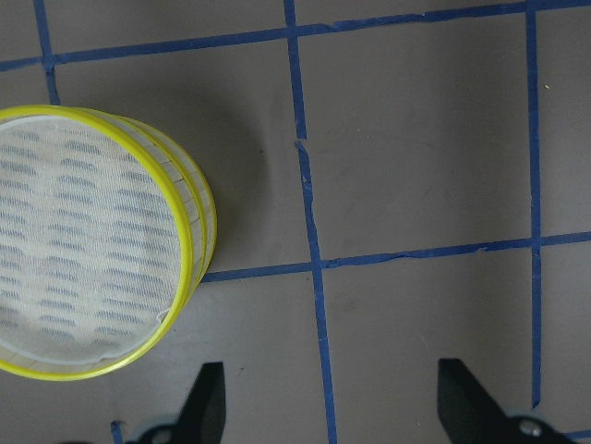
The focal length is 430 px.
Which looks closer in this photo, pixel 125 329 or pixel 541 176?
pixel 125 329

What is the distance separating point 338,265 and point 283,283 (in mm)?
63

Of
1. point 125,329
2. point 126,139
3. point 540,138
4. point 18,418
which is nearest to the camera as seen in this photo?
point 126,139

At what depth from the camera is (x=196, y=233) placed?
358 mm

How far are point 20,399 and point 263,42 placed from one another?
474mm

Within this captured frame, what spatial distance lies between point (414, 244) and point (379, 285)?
5.8cm

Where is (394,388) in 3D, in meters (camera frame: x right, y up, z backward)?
(0.110, -0.189, -0.486)

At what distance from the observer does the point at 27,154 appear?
350 millimetres

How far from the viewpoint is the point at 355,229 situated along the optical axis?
45.5 centimetres

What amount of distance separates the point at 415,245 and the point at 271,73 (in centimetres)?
23.1

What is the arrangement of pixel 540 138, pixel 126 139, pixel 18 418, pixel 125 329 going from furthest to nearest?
pixel 18 418 > pixel 540 138 > pixel 125 329 > pixel 126 139

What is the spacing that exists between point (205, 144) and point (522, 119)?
0.32 metres

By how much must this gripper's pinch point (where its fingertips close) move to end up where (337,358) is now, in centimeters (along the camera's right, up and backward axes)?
(3.3, -9.4, -31.9)

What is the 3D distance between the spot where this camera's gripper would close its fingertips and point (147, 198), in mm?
253

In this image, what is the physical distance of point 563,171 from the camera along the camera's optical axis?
44.7 centimetres

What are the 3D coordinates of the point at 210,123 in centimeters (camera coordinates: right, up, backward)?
(-8.8, 10.0, -43.5)

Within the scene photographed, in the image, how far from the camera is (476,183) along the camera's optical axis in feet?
1.47

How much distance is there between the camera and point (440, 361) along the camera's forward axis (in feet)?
1.58

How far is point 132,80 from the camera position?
42.6 centimetres

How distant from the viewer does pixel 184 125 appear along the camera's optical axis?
434mm

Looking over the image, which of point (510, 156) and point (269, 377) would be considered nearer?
point (510, 156)

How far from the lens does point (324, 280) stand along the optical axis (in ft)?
1.52

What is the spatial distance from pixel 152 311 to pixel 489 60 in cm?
40.0

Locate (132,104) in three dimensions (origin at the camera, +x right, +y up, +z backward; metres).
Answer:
(-0.165, 0.117, -0.430)

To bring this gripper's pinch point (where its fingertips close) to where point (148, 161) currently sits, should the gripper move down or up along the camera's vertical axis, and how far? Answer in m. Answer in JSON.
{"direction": "up", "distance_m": 0.103}

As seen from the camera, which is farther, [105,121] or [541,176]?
[541,176]

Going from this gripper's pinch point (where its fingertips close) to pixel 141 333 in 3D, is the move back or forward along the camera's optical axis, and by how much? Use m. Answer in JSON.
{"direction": "forward", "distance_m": 0.211}
